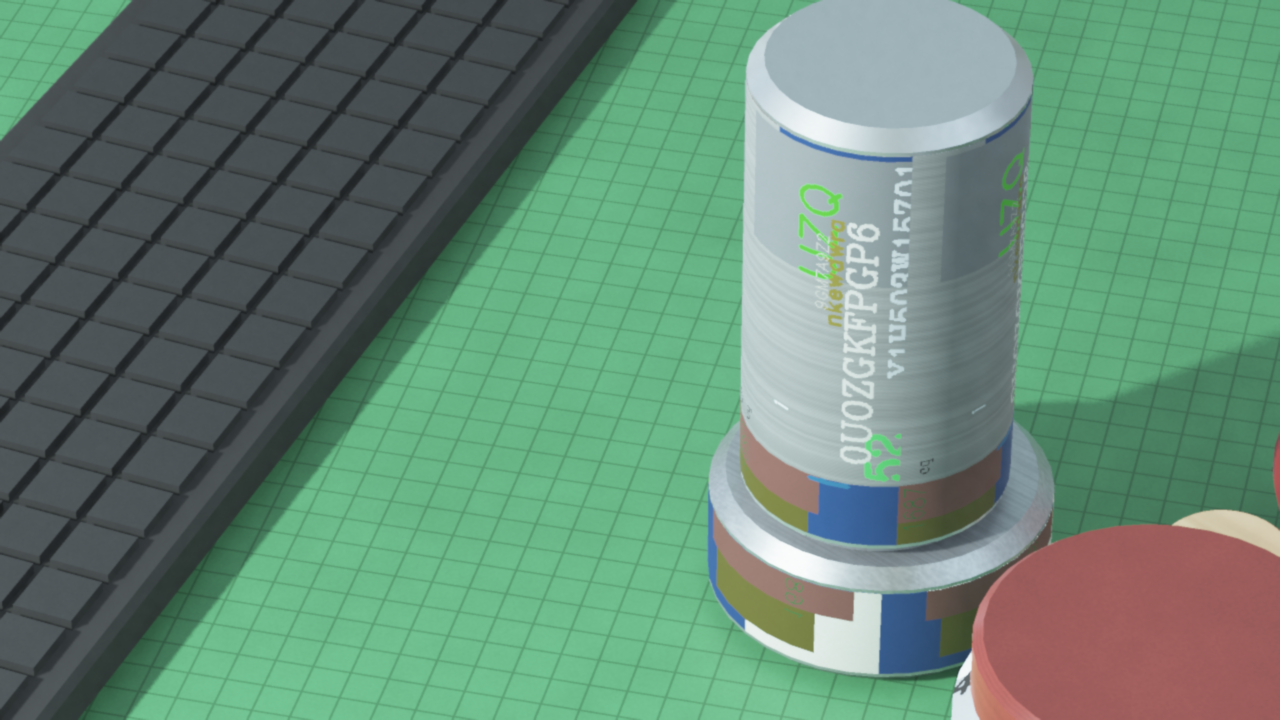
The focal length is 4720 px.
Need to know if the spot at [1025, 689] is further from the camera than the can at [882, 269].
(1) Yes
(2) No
2
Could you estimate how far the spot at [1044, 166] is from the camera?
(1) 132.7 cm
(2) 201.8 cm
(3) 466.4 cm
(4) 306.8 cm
1
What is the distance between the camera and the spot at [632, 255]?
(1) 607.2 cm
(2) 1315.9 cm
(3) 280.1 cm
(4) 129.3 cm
4
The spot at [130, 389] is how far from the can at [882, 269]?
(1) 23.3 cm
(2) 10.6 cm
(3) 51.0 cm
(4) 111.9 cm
1
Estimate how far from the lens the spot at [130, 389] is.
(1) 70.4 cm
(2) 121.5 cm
2
